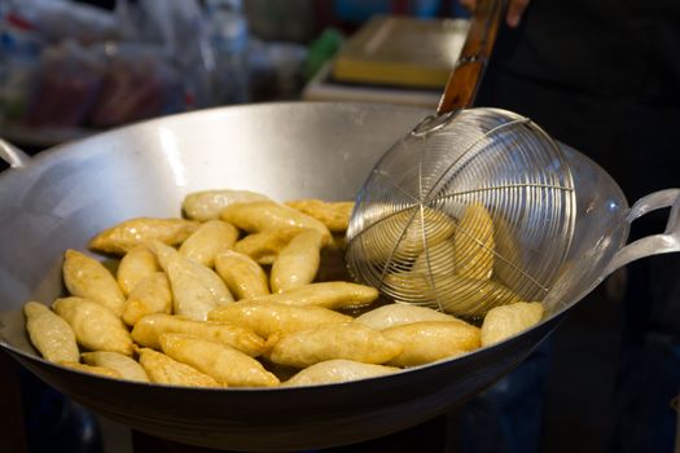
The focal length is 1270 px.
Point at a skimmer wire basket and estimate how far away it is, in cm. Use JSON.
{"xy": [465, 215], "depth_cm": 111.0}
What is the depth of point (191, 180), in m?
1.219
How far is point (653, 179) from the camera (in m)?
1.483
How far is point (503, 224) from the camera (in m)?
1.102
